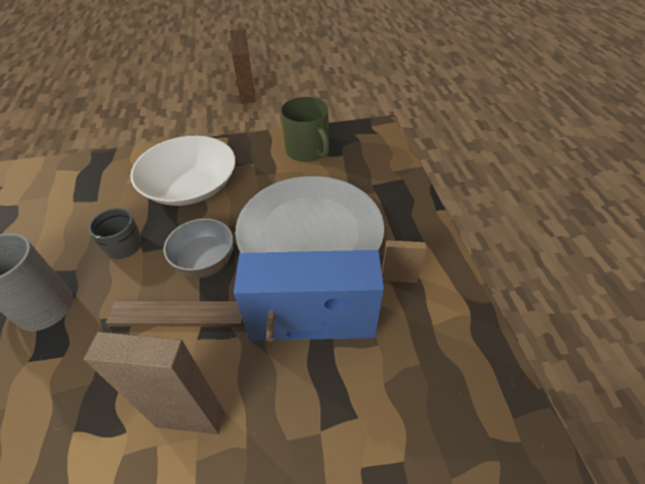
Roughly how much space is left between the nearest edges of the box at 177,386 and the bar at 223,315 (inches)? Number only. 4.0
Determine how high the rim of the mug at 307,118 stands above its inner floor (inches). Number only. 3.2
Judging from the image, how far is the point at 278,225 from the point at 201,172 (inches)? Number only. 7.8
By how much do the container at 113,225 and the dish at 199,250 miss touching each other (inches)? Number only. 2.1
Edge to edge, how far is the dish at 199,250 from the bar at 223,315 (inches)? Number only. 1.5
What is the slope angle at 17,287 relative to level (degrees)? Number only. 90
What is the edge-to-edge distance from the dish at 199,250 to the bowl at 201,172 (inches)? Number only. 1.6
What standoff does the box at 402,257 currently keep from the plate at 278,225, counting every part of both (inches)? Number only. 0.8
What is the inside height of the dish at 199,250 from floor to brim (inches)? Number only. 1.1
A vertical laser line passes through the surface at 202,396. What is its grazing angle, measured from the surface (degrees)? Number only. 0
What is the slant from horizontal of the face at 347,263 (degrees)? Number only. 0
